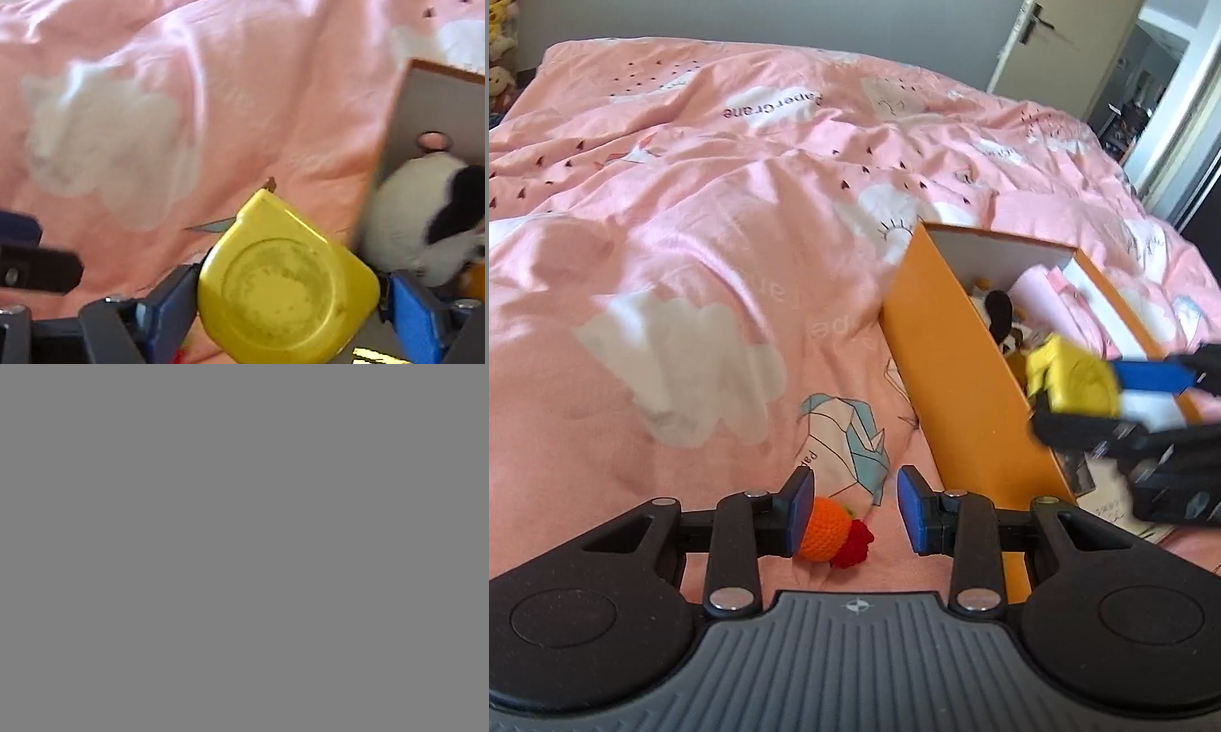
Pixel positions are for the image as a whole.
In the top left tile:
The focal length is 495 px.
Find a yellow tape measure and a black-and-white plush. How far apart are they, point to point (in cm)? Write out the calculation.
Yellow tape measure: at (287, 298), depth ≈ 12.7 cm
Black-and-white plush: at (425, 219), depth ≈ 27.6 cm
Offset across the image ≈ 7.7 cm
Depth offset = 27.6 - 12.7 = 14.9 cm
Straight-line distance = √(offset across the image² + depth offset²) = √(7.7² + 14.9²) = 16.8 cm
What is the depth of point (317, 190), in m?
0.370
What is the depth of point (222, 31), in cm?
39.3
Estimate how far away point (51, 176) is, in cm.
28.8
